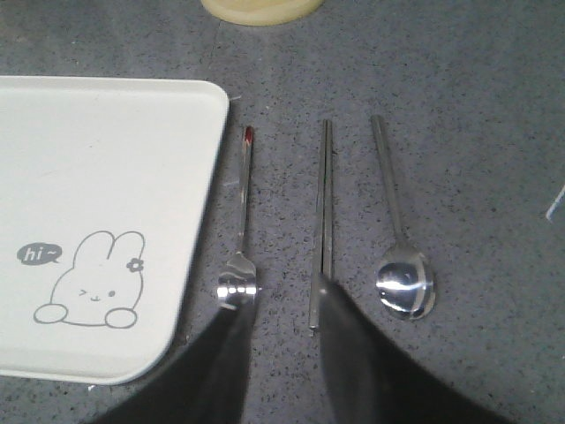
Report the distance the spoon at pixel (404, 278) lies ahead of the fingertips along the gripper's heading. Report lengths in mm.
151 millimeters
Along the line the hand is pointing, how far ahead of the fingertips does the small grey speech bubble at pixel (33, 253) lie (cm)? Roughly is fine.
18 centimeters
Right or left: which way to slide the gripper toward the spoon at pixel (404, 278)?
Right
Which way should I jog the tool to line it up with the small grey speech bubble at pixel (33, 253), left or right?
Left
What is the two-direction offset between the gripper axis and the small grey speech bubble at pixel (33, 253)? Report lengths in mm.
Left 178 millimeters; down 72 millimeters
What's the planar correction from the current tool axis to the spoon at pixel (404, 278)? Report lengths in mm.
Right 77 millimeters; down 76 millimeters
